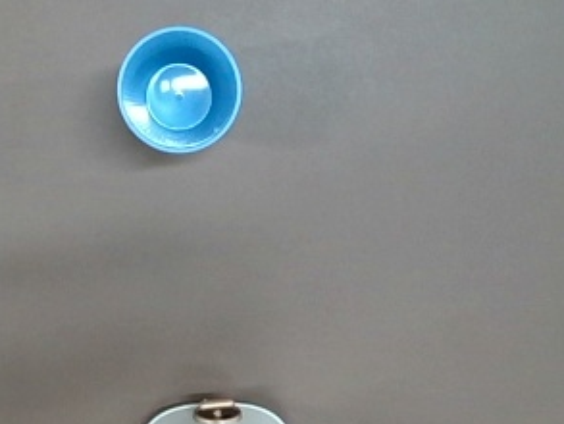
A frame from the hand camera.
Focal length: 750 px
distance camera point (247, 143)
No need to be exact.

about 61 cm

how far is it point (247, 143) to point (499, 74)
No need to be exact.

about 21 cm

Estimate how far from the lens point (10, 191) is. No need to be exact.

about 59 cm

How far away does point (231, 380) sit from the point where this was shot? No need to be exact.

about 63 cm

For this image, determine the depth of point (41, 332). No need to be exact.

about 61 cm

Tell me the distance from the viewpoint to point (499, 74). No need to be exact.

about 63 cm

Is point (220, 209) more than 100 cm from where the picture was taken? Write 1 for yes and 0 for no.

0

